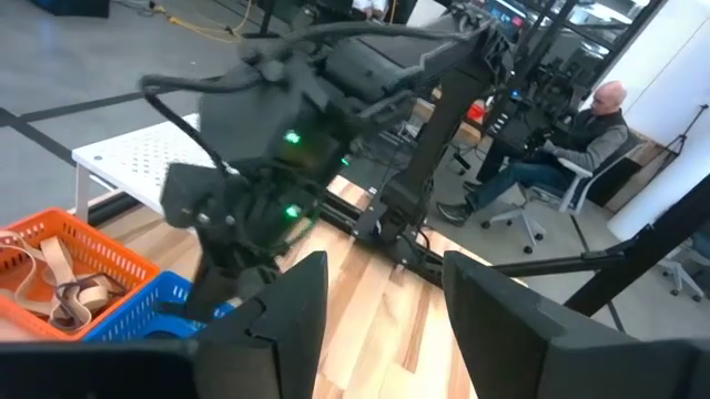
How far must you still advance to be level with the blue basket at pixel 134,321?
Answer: 22.4 centimetres
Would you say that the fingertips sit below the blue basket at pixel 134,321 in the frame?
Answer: no
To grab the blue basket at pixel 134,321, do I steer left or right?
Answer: left
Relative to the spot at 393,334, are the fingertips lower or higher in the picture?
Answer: higher
